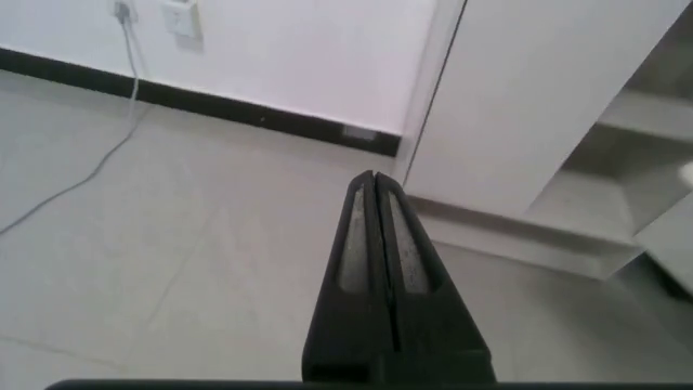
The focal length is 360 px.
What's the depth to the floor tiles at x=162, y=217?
Approximately 0.649 m.
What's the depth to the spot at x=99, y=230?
Approximately 0.621 m.
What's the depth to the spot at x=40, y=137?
Approximately 0.739 m.
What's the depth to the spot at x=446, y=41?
Approximately 0.404 m.
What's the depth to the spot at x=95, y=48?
Approximately 0.764 m.
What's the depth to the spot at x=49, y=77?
Approximately 0.839 m.
